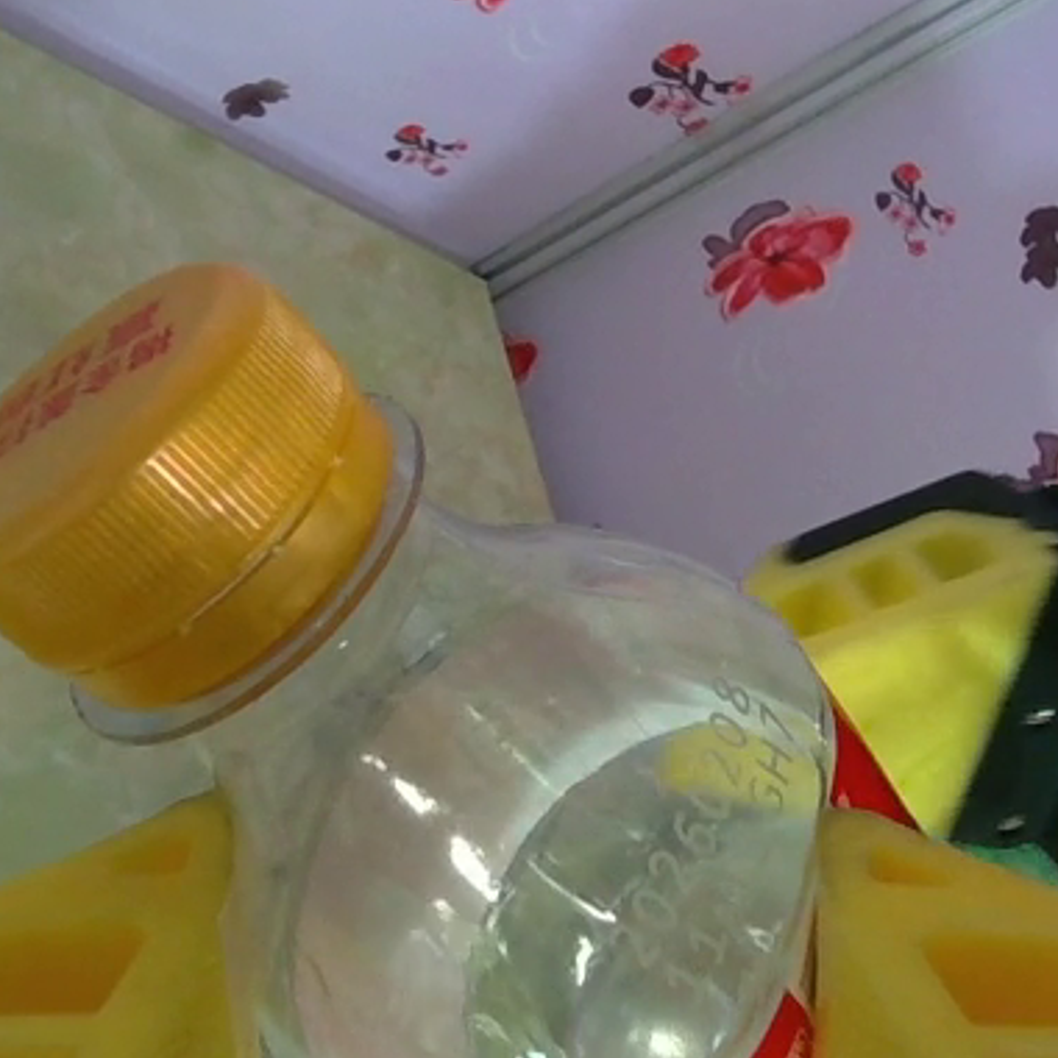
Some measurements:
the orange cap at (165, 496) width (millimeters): 28
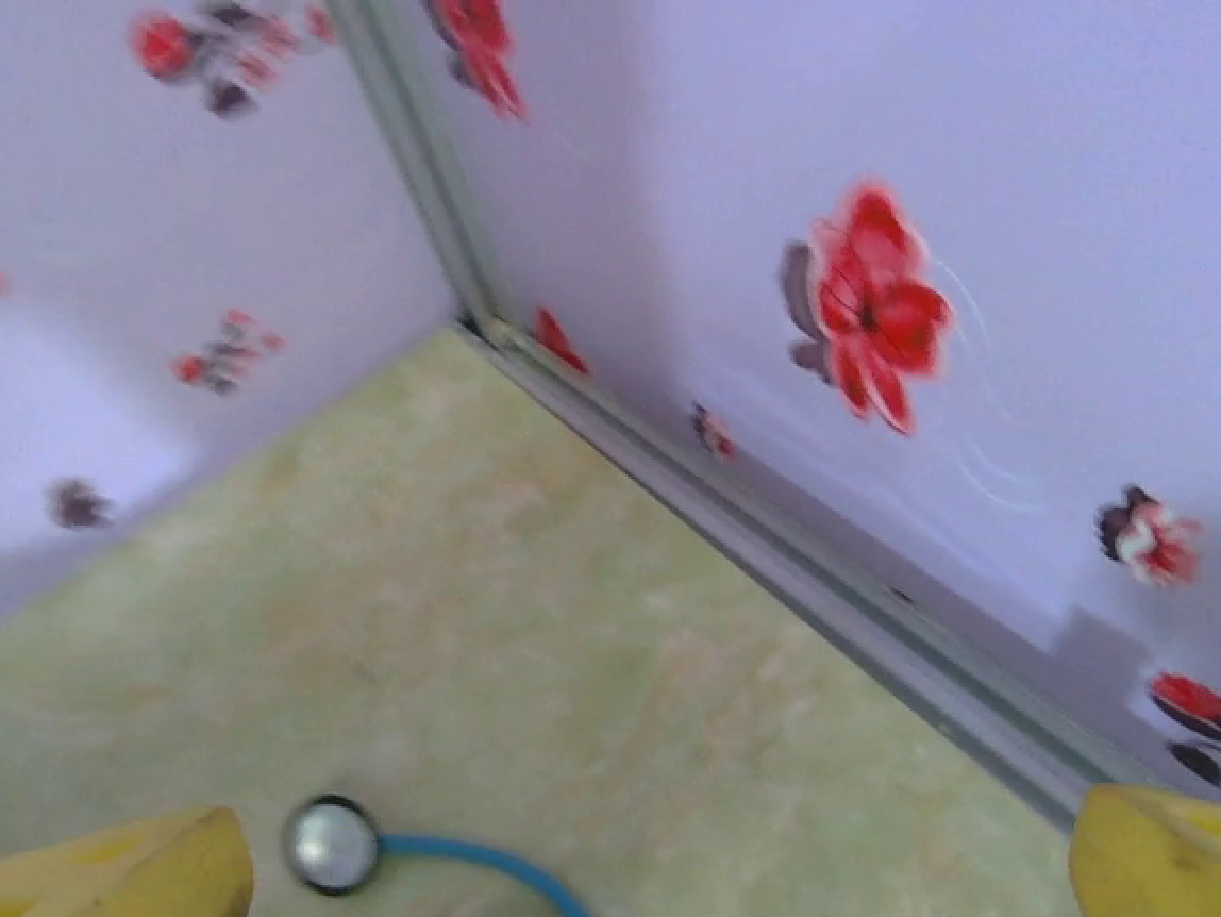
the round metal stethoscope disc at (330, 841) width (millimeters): 45
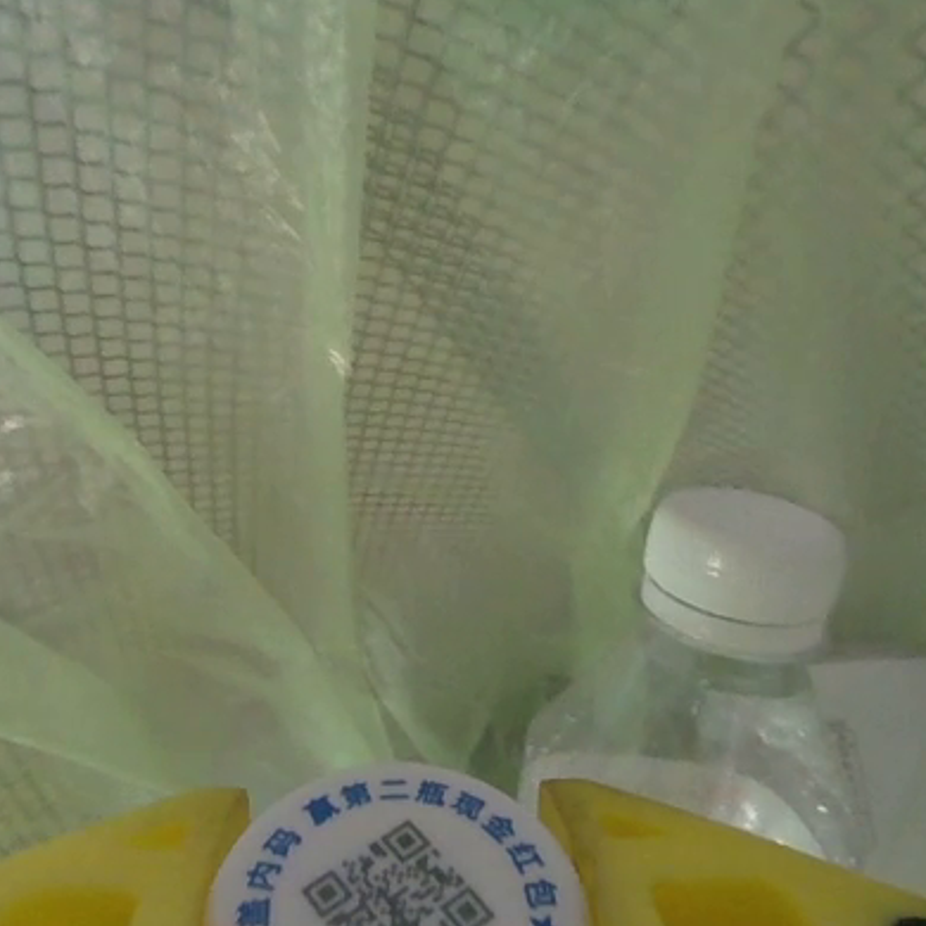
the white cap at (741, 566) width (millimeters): 32
